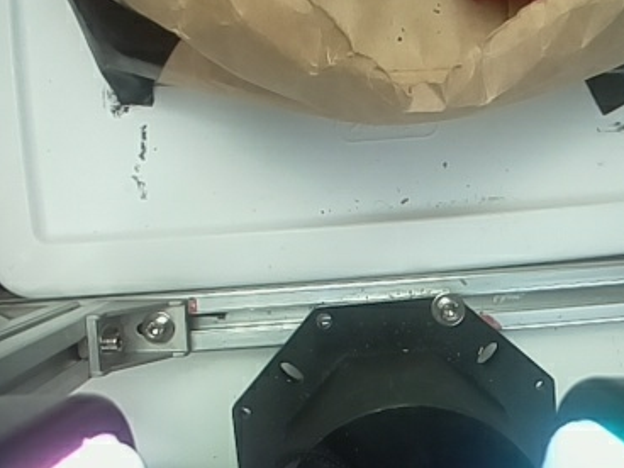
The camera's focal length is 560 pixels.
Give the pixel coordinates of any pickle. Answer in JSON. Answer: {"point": null}
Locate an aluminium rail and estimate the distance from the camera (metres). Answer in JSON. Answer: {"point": [267, 302], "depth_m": 0.310}
